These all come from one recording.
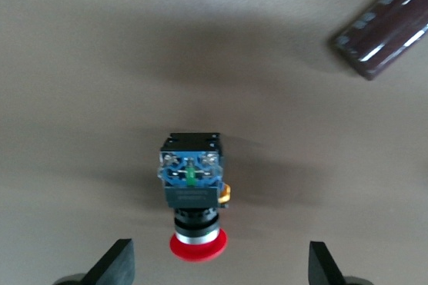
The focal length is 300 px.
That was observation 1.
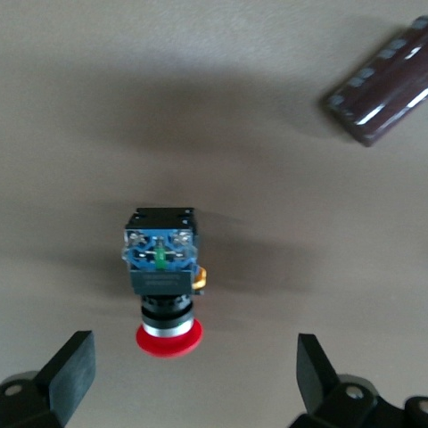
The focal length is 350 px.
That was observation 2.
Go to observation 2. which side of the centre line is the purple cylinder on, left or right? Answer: Right.
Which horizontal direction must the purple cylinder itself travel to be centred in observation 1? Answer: Left.
